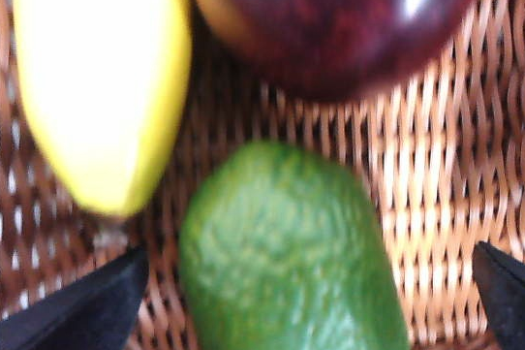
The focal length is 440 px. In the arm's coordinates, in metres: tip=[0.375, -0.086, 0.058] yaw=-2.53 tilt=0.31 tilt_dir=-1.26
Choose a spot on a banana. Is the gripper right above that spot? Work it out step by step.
Banana: pixel (97, 53)
Where the gripper would land: (315, 256)
Error right in the image ≈ -0.051 m
Error up in the image ≈ 0.053 m
Image right, in the arm's axes = (cos(yaw), sin(yaw)) = (cos(-2.53), sin(-2.53)) = (-0.819, -0.574)
Image up, in the arm's axes = (-sin(yaw), cos(yaw)) = (0.574, -0.819)
Move = error right × image right + error up × image up = -0.051 × (-0.819, -0.574) + 0.053 × (0.574, -0.819) = (0.072, -0.014) m
New position = tip + move = (0.375, -0.086) + (0.072, -0.014) = (0.447, -0.100) m
Distance to move = √(0.072² + (-0.014)²) = 0.073 m
Lined up (within 0.02 m)? 0.073 ≥ 0.02, so no
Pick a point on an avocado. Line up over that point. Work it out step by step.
Avocado: pixel (291, 271)
Where the gripper would land: (315, 256)
Error right in the image ≈ -0.008 m
Error up in the image ≈ 0.004 m
Image right, in the arm's axes = (cos(yaw), sin(yaw)) = (cos(-2.53), sin(-2.53)) = (-0.819, -0.574)
Image up, in the arm's axes = (-sin(yaw), cos(yaw)) = (0.574, -0.819)
Move = error right × image right + error up × image up = -0.008 × (-0.819, -0.574) + 0.004 × (0.574, -0.819) = (0.009, 0.001) m
New position = tip + move = (0.375, -0.086) + (0.009, 0.001) = (0.384, -0.085) m
Distance to move = √(0.009² + 0.001²) = 0.009 m
Already lined up (within 0.02 m)? 0.009 < 0.02, so yes
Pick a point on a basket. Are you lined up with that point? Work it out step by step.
Basket: pixel (499, 160)
Where the gripper would land: (315, 256)
Error right in the image ≈ 0.066 m
Error up in the image ≈ 0.023 m
Image right, in the arm's axes = (cos(yaw), sin(yaw)) = (cos(-2.53), sin(-2.53)) = (-0.819, -0.574)
Image up, in the arm's axes = (-sin(yaw), cos(yaw)) = (0.574, -0.819)
Move = error right × image right + error up × image up = 0.066 × (-0.819, -0.574) + 0.023 × (0.574, -0.819) = (-0.041, -0.057) m
New position = tip + move = (0.375, -0.086) + (-0.041, -0.057) = (0.334, -0.143) m
Distance to move = √((-0.041)² + (-0.057)²) = 0.070 m
Lined up (within 0.02 m)? 0.070 ≥ 0.02, so no
